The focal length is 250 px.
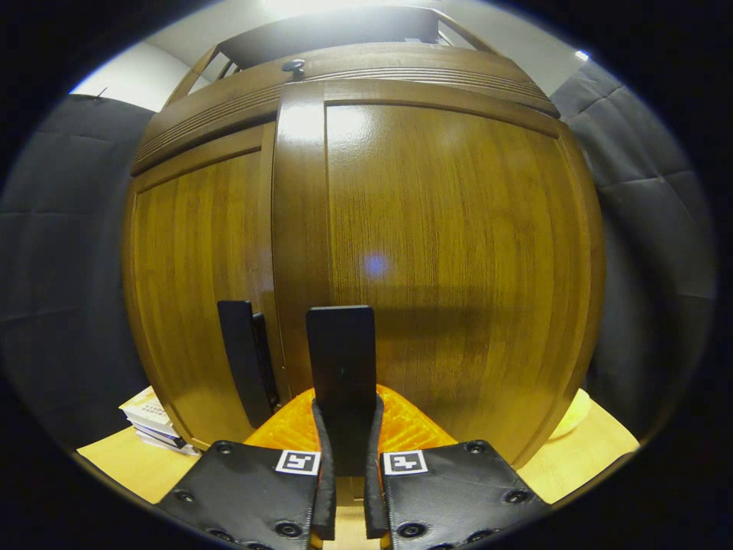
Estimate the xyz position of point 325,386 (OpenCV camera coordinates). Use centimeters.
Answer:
(-1.9, 6.2, 10.9)

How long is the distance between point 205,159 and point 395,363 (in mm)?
289

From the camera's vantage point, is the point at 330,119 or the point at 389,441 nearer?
the point at 389,441

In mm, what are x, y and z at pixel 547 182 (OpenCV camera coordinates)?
(158, -91, 156)

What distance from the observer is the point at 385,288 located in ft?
0.576

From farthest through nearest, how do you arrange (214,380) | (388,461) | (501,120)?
1. (214,380)
2. (501,120)
3. (388,461)

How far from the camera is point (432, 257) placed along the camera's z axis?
17.4cm

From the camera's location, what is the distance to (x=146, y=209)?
7.98 inches

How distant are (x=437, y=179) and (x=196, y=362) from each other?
318 mm

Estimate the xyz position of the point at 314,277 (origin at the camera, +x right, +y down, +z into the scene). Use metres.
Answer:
(-0.037, 0.002, 0.170)

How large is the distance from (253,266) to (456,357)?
0.189 m

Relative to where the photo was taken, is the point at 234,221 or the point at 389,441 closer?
the point at 389,441

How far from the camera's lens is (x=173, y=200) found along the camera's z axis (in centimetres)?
19.8

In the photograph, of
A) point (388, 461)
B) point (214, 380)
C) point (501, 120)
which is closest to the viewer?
point (388, 461)

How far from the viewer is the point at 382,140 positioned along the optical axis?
167mm

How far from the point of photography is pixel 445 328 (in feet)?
0.583

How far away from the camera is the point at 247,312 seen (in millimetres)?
168

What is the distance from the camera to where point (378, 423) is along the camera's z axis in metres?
0.090

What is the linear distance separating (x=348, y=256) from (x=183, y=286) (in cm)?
18.3

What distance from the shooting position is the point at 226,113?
7.23 inches

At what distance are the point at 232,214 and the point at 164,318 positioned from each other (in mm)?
168

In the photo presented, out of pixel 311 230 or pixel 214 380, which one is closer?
pixel 311 230

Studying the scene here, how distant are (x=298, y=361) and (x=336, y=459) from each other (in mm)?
112
